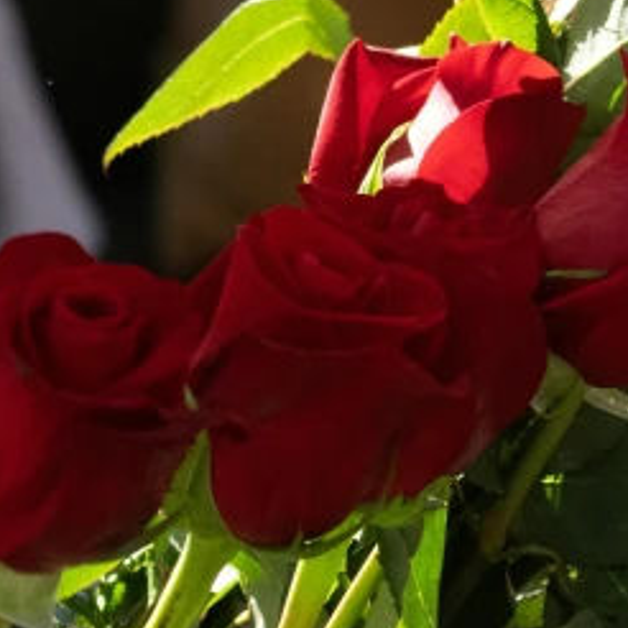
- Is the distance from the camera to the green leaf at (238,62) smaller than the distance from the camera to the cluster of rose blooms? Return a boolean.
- False
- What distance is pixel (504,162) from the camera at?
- Approximately 697 mm.
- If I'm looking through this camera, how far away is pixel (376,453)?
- Approximately 649 mm.
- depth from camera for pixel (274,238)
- Approximately 655 mm.
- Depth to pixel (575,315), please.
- Approximately 681 mm.
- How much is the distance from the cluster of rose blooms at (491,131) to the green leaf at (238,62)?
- Approximately 132 mm.
